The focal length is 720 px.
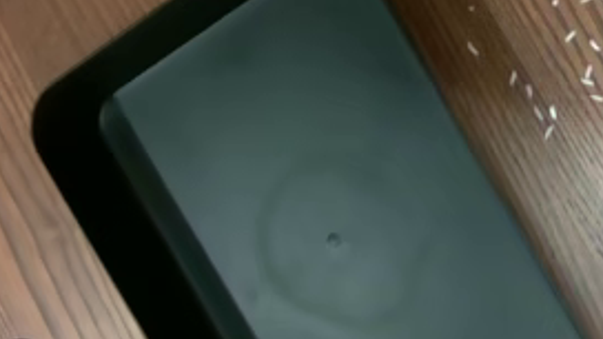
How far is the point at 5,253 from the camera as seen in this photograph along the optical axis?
1.467 ft

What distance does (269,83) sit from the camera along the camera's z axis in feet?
1.206

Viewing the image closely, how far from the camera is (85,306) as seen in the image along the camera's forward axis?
0.433 metres

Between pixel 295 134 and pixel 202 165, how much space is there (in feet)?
0.182

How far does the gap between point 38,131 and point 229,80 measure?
9.7 centimetres

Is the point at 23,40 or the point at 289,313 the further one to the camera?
the point at 23,40

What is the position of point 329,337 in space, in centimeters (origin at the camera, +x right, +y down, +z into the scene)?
(1.6, 8.7, 38.0)

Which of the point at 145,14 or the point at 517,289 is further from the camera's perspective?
the point at 145,14

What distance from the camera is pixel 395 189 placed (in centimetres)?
35.3

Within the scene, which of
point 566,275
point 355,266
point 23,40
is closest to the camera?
point 566,275

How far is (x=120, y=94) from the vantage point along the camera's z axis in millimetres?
399

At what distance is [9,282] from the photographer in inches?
17.71

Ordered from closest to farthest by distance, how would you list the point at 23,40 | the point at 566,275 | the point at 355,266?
1. the point at 566,275
2. the point at 355,266
3. the point at 23,40

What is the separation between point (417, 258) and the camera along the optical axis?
355 millimetres

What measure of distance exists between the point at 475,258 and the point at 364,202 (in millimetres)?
61

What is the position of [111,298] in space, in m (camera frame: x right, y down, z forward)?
(-0.104, 0.072, 0.426)

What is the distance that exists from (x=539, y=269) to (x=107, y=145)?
0.235 meters

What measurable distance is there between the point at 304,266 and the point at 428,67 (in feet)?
0.397

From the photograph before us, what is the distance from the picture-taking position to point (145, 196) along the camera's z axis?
0.404m

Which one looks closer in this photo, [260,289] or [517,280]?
[517,280]

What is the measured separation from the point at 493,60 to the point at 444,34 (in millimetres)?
26

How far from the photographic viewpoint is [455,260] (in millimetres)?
348

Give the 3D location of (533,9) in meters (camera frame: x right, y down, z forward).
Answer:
(0.106, -0.073, 0.317)
